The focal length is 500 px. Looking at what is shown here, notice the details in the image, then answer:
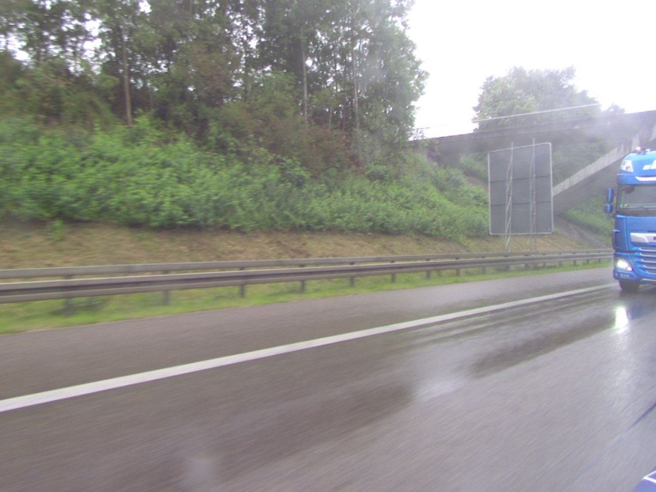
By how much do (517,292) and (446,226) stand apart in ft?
45.5

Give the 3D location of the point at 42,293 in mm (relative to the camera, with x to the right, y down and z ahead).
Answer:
(-4742, 765, 7719)

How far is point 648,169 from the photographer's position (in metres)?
14.6

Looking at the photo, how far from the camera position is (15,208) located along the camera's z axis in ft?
38.2

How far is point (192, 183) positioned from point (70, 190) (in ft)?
13.2

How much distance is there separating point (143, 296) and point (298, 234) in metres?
8.34

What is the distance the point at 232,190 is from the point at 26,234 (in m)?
7.77

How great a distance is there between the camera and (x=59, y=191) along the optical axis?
41.3ft

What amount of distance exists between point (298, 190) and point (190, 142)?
5075mm

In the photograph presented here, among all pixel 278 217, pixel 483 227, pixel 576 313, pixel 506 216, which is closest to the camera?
pixel 576 313

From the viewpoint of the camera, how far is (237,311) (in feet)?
30.9

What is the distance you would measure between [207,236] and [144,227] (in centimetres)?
213

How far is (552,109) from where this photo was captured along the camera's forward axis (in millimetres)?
55249

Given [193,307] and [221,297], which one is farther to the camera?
[221,297]

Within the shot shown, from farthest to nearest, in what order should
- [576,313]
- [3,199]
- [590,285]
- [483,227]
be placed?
[483,227], [590,285], [3,199], [576,313]

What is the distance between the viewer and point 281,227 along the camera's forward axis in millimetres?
18375

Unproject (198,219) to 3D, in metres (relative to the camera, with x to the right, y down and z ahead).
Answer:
(-4.13, -0.83, 15.43)

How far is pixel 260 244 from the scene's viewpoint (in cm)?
1698

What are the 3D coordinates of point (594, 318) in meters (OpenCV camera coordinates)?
(4.75, 1.25, 9.74)

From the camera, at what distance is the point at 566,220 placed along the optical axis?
149 feet

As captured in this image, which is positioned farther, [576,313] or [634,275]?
[634,275]

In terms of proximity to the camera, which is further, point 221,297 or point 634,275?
point 634,275

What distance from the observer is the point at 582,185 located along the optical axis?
1667 inches
